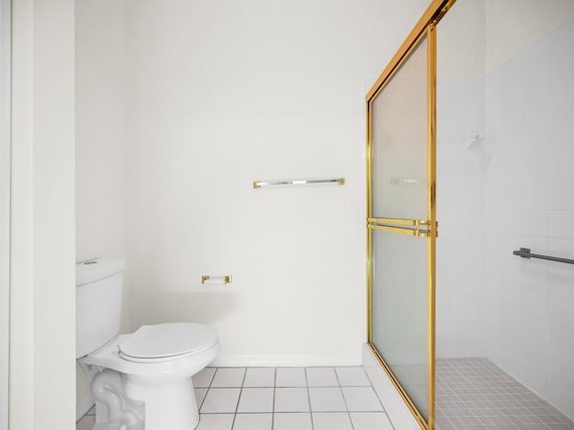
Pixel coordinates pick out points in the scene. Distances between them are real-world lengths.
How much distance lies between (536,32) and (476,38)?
0.40m

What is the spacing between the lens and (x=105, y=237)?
1698 mm

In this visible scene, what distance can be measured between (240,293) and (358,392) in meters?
0.87

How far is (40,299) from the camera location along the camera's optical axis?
90 cm

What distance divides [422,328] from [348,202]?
2.99 ft

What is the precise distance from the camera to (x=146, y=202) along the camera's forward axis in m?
1.93

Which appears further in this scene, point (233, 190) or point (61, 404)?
point (233, 190)

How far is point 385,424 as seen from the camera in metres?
1.39

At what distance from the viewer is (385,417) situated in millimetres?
1438

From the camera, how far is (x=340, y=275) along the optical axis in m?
1.91

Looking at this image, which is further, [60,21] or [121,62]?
[121,62]

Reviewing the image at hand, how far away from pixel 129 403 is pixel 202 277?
0.72 m

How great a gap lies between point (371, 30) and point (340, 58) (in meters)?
0.26

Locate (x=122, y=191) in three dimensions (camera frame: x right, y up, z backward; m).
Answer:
(-1.02, 0.15, -1.88)

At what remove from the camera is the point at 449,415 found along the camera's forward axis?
4.57 feet

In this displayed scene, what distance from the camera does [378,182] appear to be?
1.72 meters

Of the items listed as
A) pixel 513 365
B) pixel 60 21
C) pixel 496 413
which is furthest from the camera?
pixel 513 365

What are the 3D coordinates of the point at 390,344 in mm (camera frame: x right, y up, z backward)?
(523, -653, -1532)

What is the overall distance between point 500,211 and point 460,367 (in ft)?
3.15

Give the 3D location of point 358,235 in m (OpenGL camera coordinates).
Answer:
(0.45, -0.13, -1.91)

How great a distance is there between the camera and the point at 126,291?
1912 millimetres

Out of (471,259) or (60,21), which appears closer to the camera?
(60,21)

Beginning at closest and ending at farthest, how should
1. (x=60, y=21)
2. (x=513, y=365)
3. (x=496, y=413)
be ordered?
(x=60, y=21) → (x=496, y=413) → (x=513, y=365)
